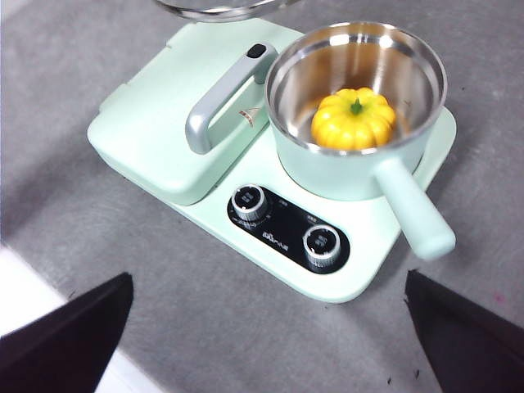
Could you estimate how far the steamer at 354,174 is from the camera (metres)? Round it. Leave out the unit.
0.32
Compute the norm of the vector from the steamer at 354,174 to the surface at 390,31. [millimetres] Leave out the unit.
136
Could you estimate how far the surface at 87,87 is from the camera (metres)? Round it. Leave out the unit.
0.58
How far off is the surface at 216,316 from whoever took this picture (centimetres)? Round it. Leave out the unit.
39
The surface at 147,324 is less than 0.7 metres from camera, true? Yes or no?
Yes.
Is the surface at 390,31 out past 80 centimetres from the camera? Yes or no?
No.
